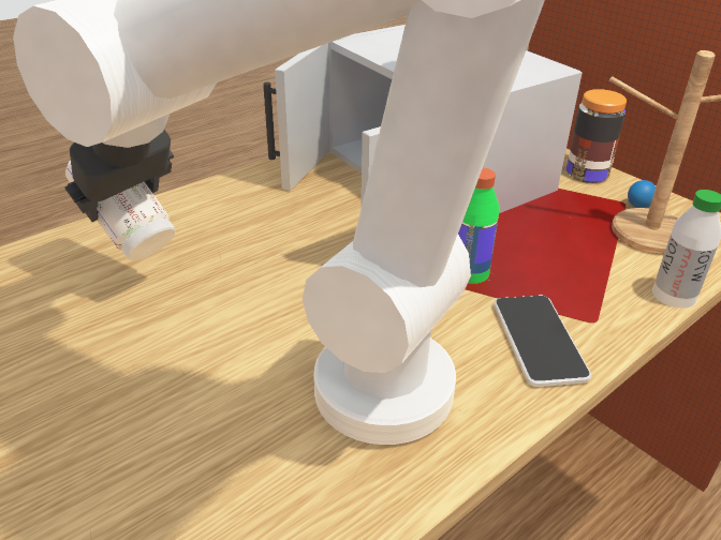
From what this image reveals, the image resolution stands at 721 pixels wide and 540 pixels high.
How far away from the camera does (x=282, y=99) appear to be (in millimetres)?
950

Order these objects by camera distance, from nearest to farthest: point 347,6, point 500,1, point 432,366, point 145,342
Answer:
1. point 500,1
2. point 347,6
3. point 432,366
4. point 145,342

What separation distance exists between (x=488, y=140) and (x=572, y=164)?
0.644 m

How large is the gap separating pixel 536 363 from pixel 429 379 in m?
0.134

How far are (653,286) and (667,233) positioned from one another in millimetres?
129

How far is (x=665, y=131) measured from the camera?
4.273ft

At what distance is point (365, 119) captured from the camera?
45.19 inches

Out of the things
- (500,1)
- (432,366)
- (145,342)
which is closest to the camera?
(500,1)

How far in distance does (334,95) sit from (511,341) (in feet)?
1.751

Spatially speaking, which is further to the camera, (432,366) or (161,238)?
(161,238)

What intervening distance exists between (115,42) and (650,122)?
3.661ft

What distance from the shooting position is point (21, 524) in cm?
57.2

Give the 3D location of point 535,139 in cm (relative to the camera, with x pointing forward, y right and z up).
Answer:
(95.7, 25.0, 18.6)

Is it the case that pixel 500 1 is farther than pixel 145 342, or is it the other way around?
pixel 145 342

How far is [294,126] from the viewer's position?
995mm

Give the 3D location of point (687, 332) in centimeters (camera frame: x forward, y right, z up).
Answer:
(143.2, 70.2, -13.5)

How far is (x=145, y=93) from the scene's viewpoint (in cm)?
53.5

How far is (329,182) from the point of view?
1.063m

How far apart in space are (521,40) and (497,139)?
1.592 feet

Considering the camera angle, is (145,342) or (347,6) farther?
(145,342)

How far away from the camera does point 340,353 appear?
1.998 feet

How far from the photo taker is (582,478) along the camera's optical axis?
158.7cm

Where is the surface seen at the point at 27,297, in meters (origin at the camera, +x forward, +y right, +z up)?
(0.819, -0.396, -0.033)
